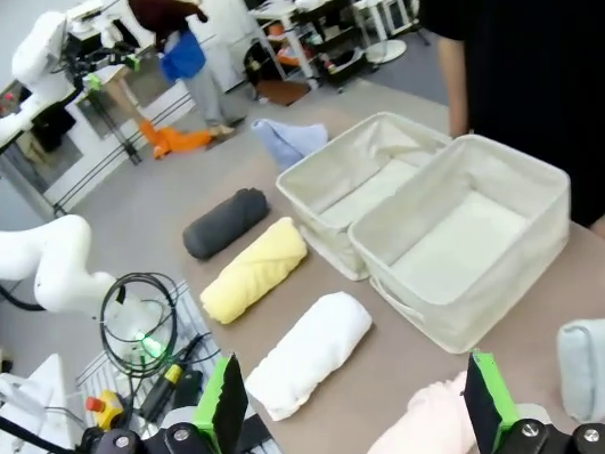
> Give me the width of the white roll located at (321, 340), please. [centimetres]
8.7 centimeters.
